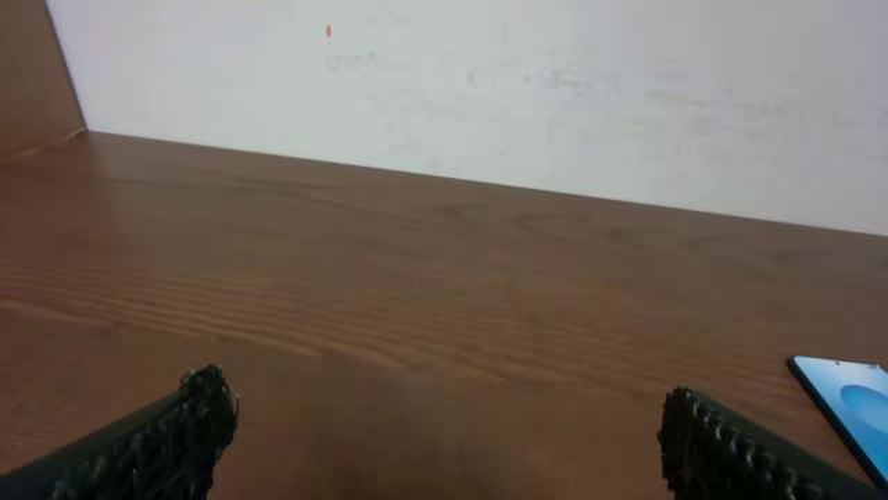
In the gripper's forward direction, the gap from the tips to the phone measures 0.188 meters.
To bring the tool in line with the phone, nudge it right.
